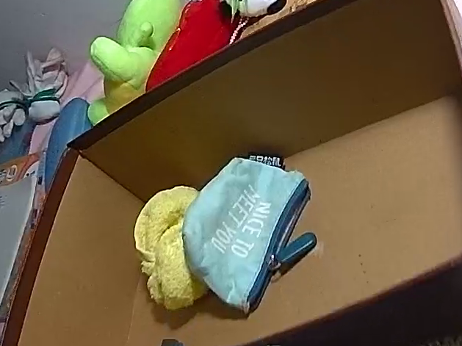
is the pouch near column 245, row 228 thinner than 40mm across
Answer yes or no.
no
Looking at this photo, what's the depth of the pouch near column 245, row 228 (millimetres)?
Close to 397mm.
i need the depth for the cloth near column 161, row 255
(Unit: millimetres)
401mm, roughly.
